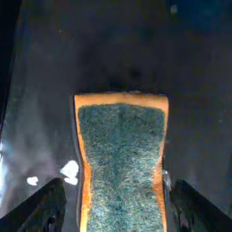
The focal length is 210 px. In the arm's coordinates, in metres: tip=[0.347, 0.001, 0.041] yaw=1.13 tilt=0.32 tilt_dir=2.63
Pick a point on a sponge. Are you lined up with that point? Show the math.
Sponge: at (122, 154)
Spot straight below the gripper: (116, 175)
Error right in the picture ≈ 0.004 m
Error up in the picture ≈ 0.011 m
Picture right, in the arm's axes = (cos(yaw), sin(yaw)) = (cos(1.13), sin(1.13)) = (0.427, 0.904)
Picture up, in the arm's axes = (-sin(yaw), cos(yaw)) = (-0.904, 0.427)
Move = error right × picture right + error up × picture up = 0.004 × (0.427, 0.904) + 0.011 × (-0.904, 0.427) = (-0.008, 0.008) m
Goal = tip + move = (0.347, 0.001) + (-0.008, 0.008) = (0.339, 0.009) m
Distance to move = √((-0.008)² + 0.008²) = 0.011 m
Lined up (within 0.02 m)? 0.011 < 0.02, so yes
